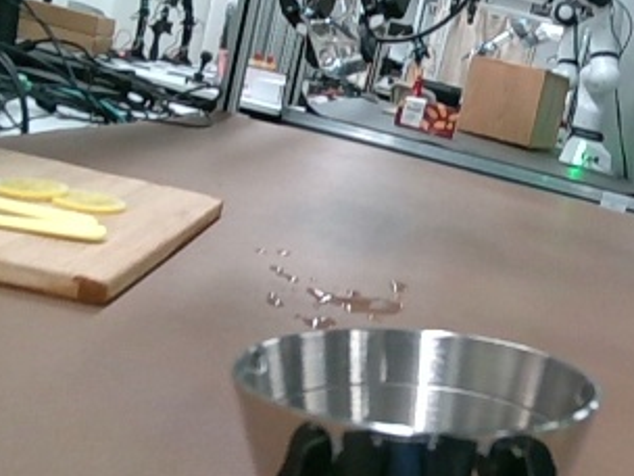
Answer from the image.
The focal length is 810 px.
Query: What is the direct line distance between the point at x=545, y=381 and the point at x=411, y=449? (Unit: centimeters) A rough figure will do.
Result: 3 cm
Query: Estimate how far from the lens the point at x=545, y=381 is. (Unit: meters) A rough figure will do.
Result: 0.11 m
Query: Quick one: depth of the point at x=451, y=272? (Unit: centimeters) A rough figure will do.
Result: 81 cm
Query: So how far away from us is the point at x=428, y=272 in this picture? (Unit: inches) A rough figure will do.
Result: 31 in
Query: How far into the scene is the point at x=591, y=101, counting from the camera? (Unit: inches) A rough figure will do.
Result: 117 in
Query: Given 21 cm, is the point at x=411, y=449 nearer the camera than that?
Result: yes
